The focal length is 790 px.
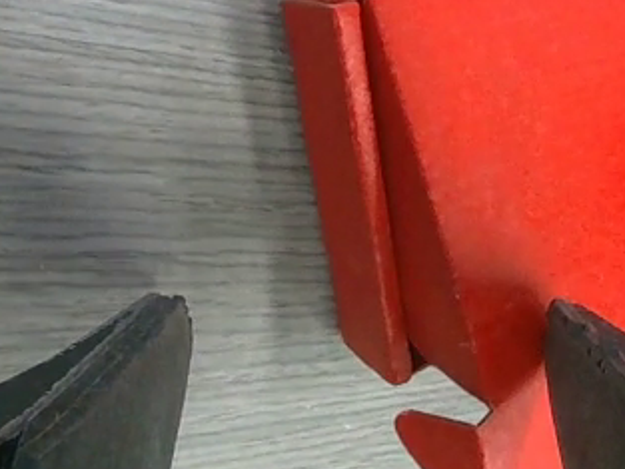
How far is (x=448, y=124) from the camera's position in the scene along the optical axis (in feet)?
0.450

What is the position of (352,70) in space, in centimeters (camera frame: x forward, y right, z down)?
(13.6, 0.7, -2.8)

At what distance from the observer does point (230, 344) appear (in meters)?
0.173

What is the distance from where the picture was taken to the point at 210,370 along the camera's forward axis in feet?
0.566

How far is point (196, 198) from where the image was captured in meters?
0.159

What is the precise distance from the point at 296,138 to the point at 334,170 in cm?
1.6

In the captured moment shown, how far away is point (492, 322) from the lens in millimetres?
142

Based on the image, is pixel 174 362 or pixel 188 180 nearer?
pixel 174 362

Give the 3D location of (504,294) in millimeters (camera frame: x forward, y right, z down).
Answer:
(143, 36, 11)

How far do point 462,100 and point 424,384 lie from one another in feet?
0.297

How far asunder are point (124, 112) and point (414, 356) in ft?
0.246

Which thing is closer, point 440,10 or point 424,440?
point 440,10

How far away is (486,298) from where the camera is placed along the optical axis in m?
0.141

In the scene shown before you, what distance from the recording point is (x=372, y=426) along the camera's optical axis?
19.9 cm

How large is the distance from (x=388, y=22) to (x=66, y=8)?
0.182 feet

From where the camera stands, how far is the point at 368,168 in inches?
5.61

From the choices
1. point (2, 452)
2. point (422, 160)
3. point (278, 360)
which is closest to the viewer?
point (2, 452)

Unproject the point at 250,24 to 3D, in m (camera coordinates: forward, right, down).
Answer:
(0.154, -0.012, -0.041)

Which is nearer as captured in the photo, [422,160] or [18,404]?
[18,404]

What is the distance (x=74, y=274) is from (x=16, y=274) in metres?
0.010

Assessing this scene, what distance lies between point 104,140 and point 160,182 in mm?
13

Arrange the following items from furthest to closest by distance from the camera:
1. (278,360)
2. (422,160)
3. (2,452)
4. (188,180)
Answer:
1. (278,360)
2. (188,180)
3. (422,160)
4. (2,452)

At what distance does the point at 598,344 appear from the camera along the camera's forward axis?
0.111 m
